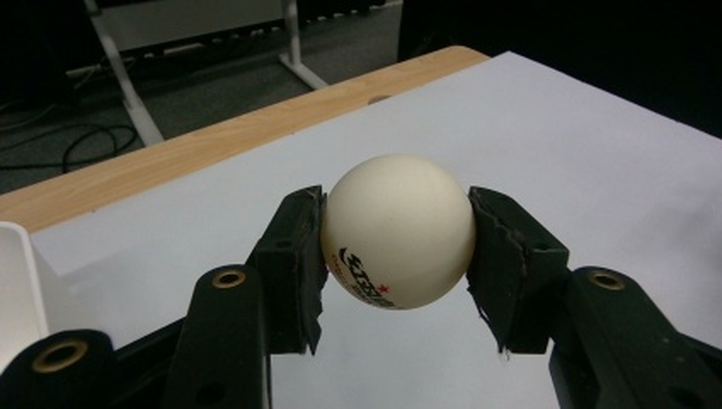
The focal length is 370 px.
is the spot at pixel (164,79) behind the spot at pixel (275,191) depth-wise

yes

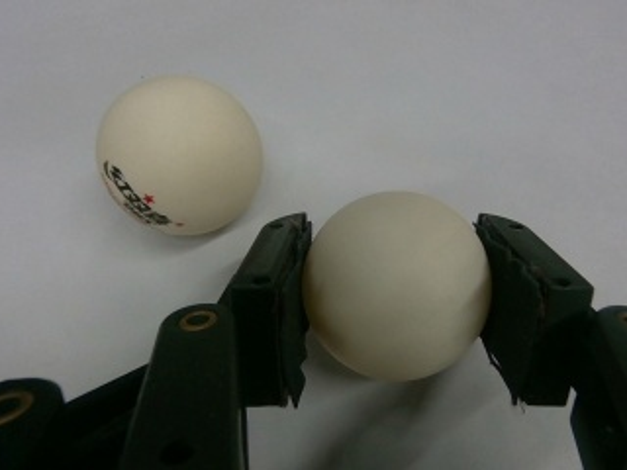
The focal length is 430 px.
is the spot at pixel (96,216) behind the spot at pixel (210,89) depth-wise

yes

